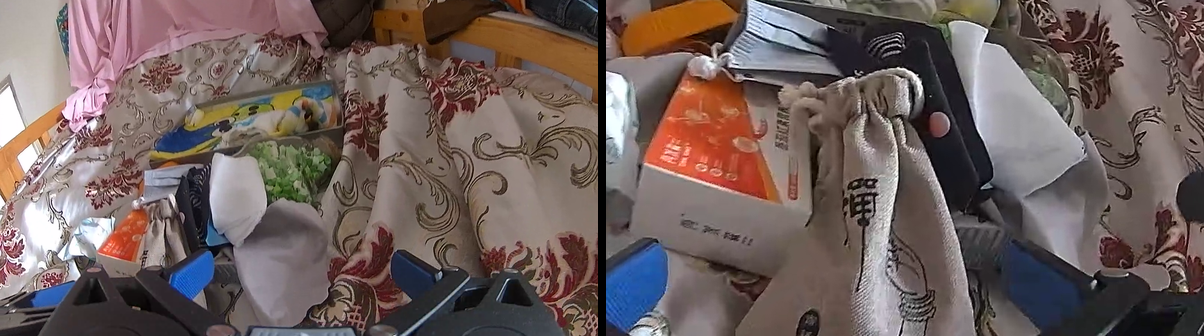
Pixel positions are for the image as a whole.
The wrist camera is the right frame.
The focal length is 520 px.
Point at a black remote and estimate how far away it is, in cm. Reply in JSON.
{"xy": [934, 95], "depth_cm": 24.7}
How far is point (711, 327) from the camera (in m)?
0.19
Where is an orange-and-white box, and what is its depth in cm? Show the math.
Location: (719, 167)
Endpoints: (650, 143), (811, 203)
Size in pixels = sqrt((811 - 650)**2 + (203 - 143)**2) = 172 px
Actual size ~ 7.6 cm
Depth = focal length * actual size / size in pixels = 520 * 7.6 / 172 = 23.0 cm
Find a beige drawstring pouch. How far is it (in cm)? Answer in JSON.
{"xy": [870, 236], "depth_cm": 18.9}
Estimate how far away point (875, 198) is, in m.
0.20
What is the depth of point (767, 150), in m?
0.25
